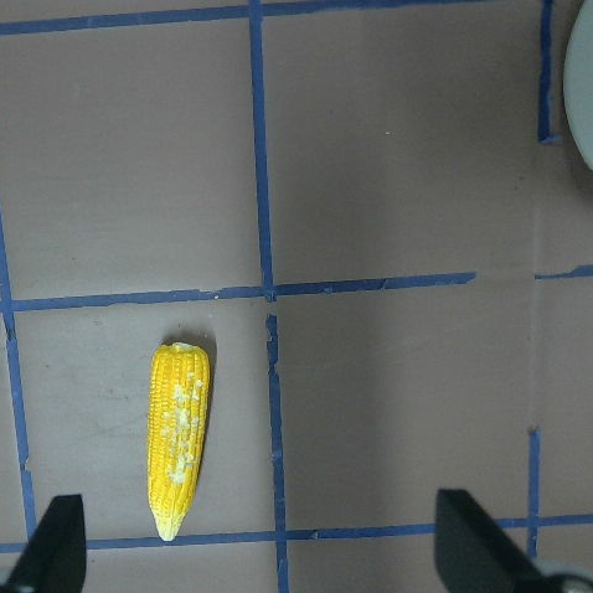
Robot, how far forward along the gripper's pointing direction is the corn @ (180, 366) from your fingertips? The corn @ (180, 366): 32.4 cm.
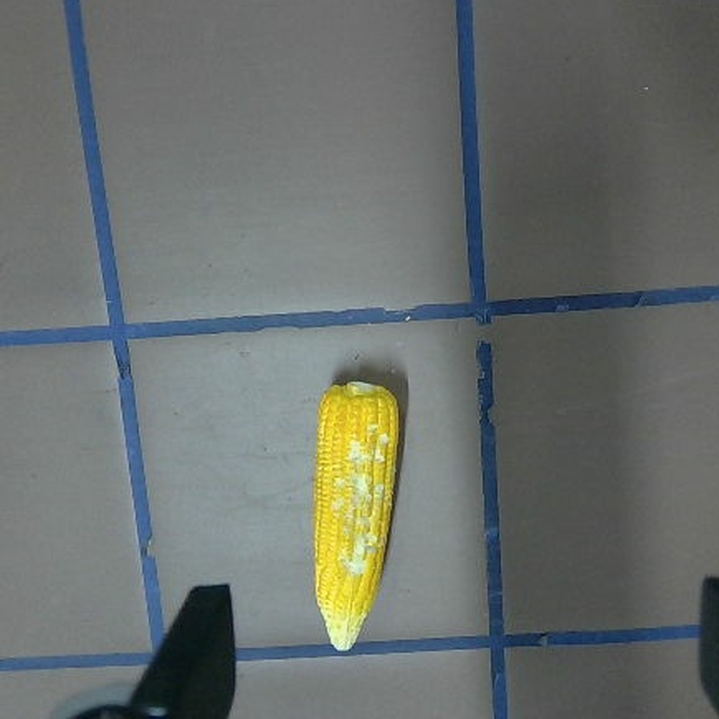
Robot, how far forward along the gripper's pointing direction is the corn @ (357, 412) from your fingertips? The corn @ (357, 412): 30.5 cm.
